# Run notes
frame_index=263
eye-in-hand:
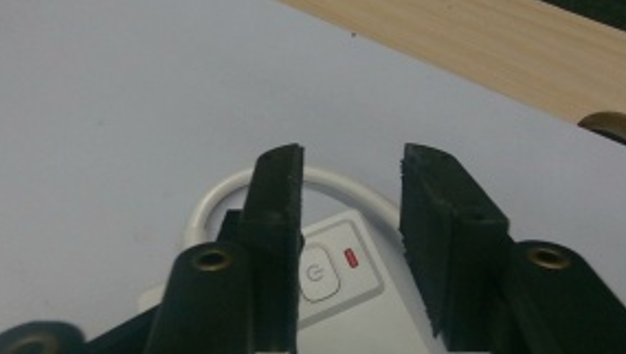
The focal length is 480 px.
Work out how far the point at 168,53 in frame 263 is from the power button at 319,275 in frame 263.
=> 5.8 in
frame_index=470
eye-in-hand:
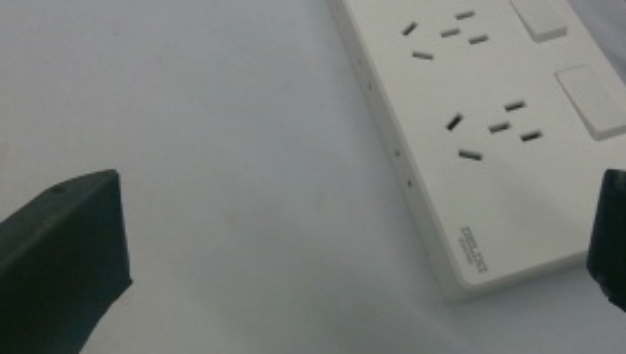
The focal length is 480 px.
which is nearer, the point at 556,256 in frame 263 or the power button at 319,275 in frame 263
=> Looks like the point at 556,256 in frame 263.
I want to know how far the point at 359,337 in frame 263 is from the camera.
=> Looks like 6.2 in.
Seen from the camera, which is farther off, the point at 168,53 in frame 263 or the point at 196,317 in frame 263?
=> The point at 168,53 in frame 263 is further away.
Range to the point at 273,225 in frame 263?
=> 3.1 in, roughly.
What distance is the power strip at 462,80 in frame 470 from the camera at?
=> Depth: 6.9 in.
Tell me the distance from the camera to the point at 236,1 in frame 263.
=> It's roughly 10.2 in from the lens.
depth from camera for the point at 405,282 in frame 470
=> Around 6.9 in.
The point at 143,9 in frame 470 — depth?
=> 9.0 in from the camera.
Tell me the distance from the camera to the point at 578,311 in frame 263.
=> Looks like 2.4 in.
